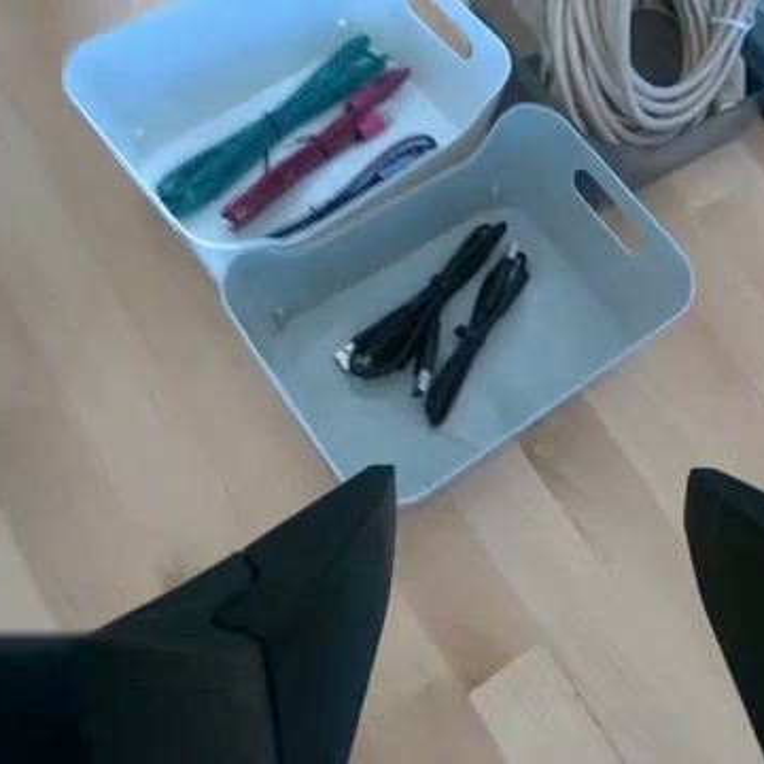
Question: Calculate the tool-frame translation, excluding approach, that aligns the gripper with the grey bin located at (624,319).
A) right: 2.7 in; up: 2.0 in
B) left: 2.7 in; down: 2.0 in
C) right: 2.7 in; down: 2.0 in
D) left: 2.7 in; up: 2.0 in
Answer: C

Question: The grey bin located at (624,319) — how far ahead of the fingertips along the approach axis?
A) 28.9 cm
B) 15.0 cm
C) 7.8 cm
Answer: A

